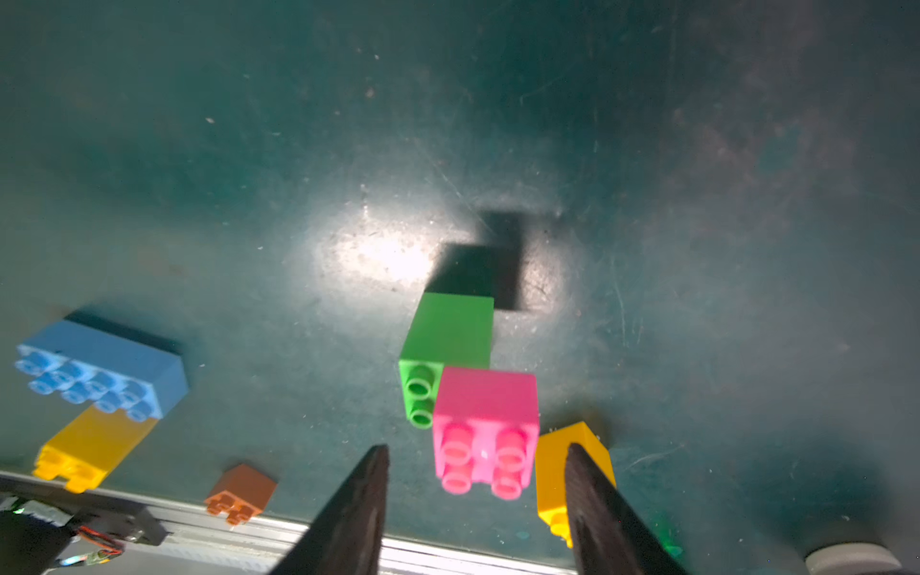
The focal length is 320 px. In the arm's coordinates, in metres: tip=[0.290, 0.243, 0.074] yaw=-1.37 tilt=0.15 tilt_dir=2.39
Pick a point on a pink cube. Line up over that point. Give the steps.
Pink cube: pixel (485, 428)
Spot straight below the gripper: (470, 456)
Gap right in the image ≈ 0.004 m
Gap up in the image ≈ 0.008 m
Image right, in the arm's axes = (cos(yaw), sin(yaw)) = (cos(-1.37), sin(-1.37)) = (0.199, -0.980)
Image up, in the arm's axes = (-sin(yaw), cos(yaw)) = (0.980, 0.199)
Move = gap right × image right + gap up × image up = 0.004 × (0.199, -0.980) + 0.008 × (0.980, 0.199) = (0.009, -0.002) m
Goal = tip + move = (0.290, 0.243) + (0.009, -0.002) = (0.299, 0.241) m
Distance to move = √(0.009² + (-0.002)²) = 0.009 m
Lined up before the move (within 0.02 m)? 0.009 < 0.02, so yes
